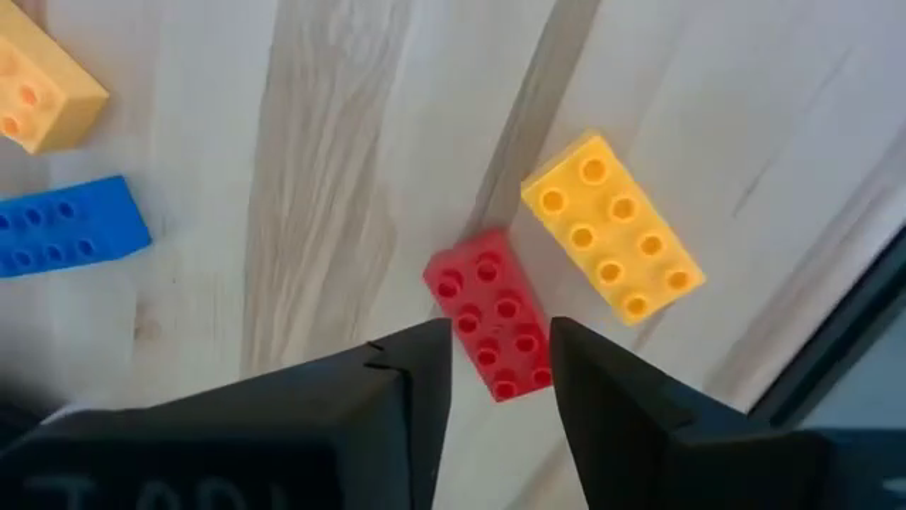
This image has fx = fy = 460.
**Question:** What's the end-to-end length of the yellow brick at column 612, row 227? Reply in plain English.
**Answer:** Roughly 71 mm at its longest.

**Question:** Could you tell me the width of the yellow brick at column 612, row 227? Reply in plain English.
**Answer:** About 34 mm.

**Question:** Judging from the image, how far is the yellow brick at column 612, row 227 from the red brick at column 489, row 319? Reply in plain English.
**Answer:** About 56 mm.

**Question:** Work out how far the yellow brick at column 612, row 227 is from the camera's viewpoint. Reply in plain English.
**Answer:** 162 mm, roughly.

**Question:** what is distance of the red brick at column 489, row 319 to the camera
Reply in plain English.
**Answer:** Roughly 175 mm.

